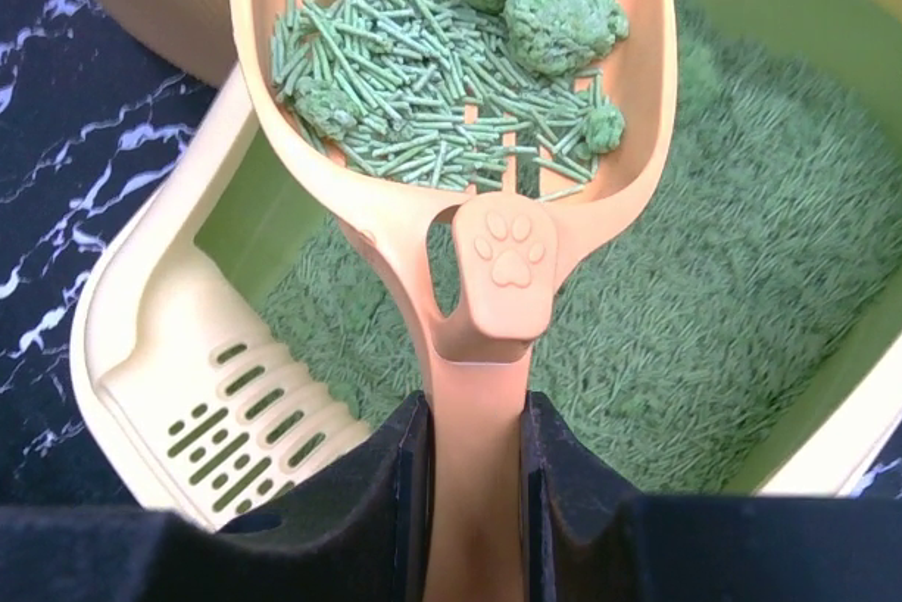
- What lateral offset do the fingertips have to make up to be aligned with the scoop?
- 1.0 cm to the right
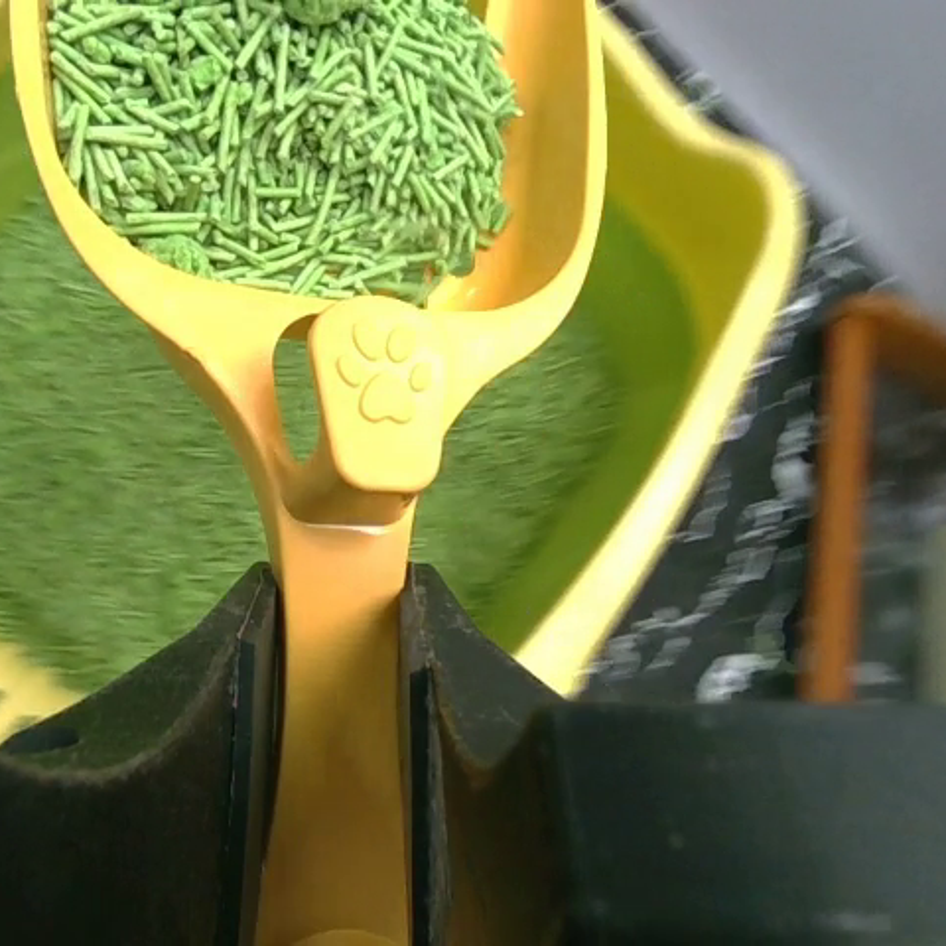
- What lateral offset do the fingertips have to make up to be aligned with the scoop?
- 1.0 cm to the right
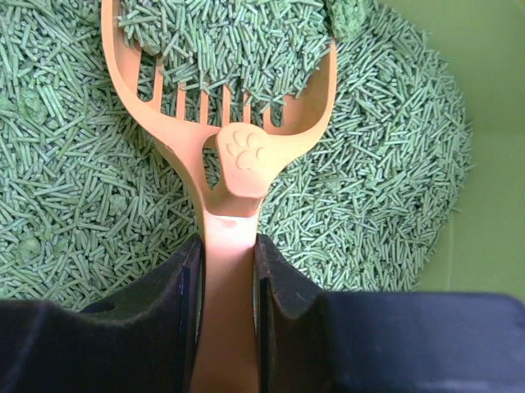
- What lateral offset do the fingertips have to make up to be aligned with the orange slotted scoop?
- 1.2 cm to the right
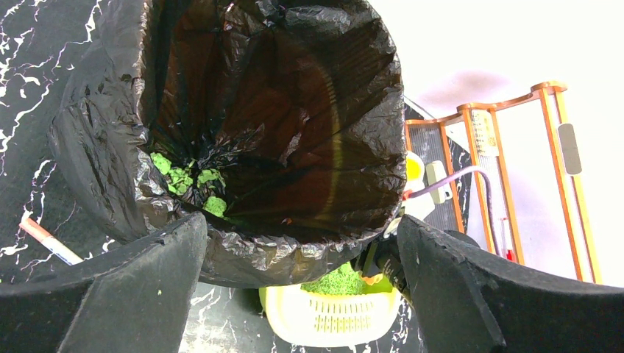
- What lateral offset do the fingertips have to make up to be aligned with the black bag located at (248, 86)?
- 7.5 cm to the left
